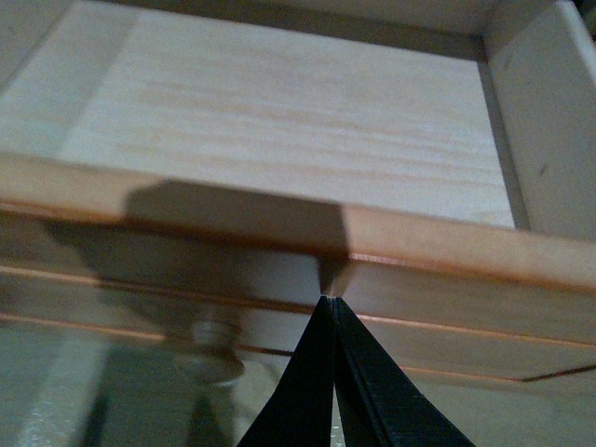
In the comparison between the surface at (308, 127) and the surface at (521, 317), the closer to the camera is the surface at (521, 317).
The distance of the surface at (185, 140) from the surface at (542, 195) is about 21.4 cm.
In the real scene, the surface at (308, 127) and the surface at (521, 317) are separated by 18.5 cm, point to point.
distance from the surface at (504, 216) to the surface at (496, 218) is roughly 0.6 cm
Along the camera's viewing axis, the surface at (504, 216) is 22.4 cm out.
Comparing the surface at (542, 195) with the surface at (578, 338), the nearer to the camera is the surface at (578, 338).
